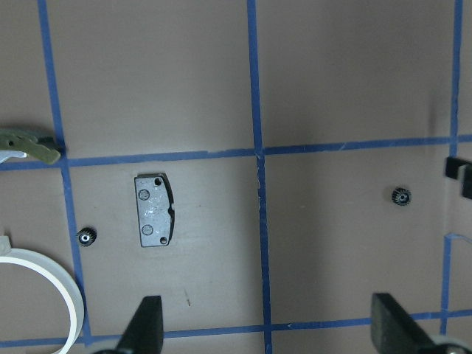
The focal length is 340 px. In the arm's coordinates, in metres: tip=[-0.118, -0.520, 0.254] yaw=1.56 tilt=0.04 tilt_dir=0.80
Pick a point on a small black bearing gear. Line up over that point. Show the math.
Small black bearing gear: pixel (400, 195)
Spot straight below the gripper: (242, 193)
Offset right in the picture ≈ 0.197 m
Offset up in the picture ≈ -0.008 m
Picture right, in the arm's axes = (cos(yaw), sin(yaw)) = (cos(1.56), sin(1.56)) = (0.011, 1.000)
Picture up, in the arm's axes = (-sin(yaw), cos(yaw)) = (-1.000, 0.011)
Move = offset right × picture right + offset up × picture up = 0.197 × (0.011, 1.000) + (-0.008) × (-1.000, 0.011) = (0.010, 0.197) m
Target = tip + move = (-0.118, -0.520) + (0.010, 0.197) = (-0.108, -0.323) m
Length of the move = √(0.010² + 0.197²) = 0.197 m
Lined up before moving (within 0.02 m)? 0.197 ≥ 0.02, so no
